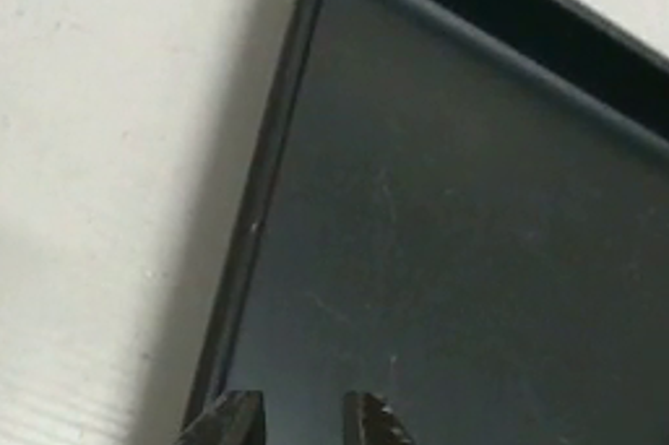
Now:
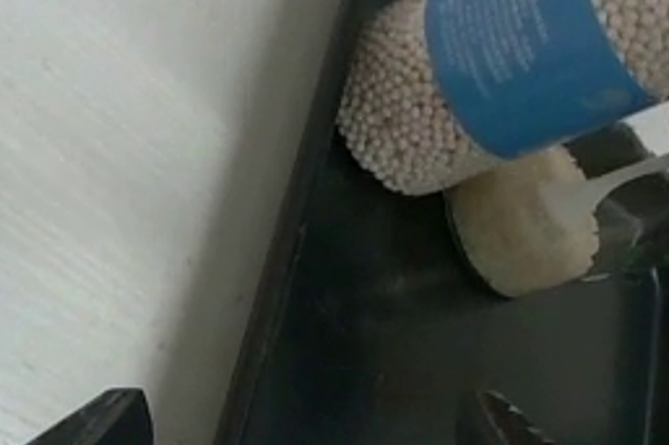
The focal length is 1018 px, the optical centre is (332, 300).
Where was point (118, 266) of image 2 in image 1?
[91, 289]
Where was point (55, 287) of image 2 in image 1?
[29, 316]
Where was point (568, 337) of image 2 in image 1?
[630, 293]
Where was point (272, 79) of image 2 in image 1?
[242, 94]
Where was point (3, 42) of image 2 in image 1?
out of view
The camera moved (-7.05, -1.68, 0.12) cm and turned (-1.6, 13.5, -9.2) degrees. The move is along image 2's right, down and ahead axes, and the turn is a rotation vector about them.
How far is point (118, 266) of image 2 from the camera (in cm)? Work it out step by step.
Same point in image 1: (91, 289)
Lens distortion: small
Corrected for the turn = (91, 289) rotated by (1.6, -13.5, 9.2) degrees = (-174, 196)
Shift in x = -174 - 118 = -292 px
Pixels from centre = -174 - 332 = -506 px
Depth = (focal length * move right - pixels from centre * move ahead) / shift = (1018 * (-7.05) - (-506) * 0.12) / (-292) = (-7176.9 - (-60.72)) / (-292) = -7116.18 / (-292) = 24.4 cm
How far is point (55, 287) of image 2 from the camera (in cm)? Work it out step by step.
Same point in image 1: (29, 316)
Lens distortion: small
Corrected for the turn = (29, 316) rotated by (1.6, -13.5, 9.2) degrees = (-253, 213)
Shift in x = -253 - 55 = -308 px
Pixels from centre = -253 - 332 = -585 px
Depth = (focal length * move right - pixels from centre * move ahead) / shift = (1018 * (-7.05) - (-585) * 0.12) / (-308) = (-7176.9 - (-70.2)) / (-308) = -7106.7 / (-308) = 23.1 cm
